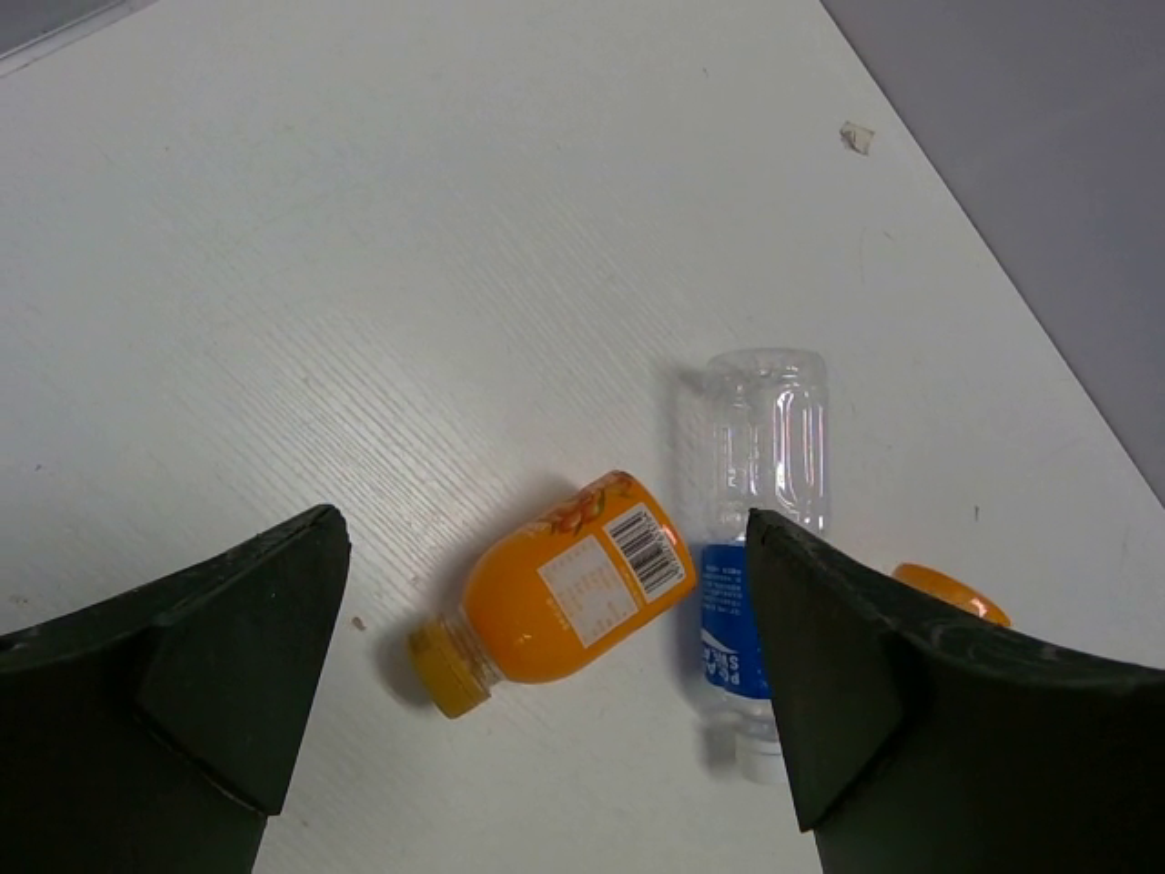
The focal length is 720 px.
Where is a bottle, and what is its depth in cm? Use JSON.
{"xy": [588, 572], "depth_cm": 27.8}
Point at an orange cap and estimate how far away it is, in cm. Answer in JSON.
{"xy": [446, 674], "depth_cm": 27.8}
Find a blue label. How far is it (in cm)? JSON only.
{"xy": [734, 665], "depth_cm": 33.2}
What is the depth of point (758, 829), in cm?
37.3
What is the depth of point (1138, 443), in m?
0.56
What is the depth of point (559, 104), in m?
0.38
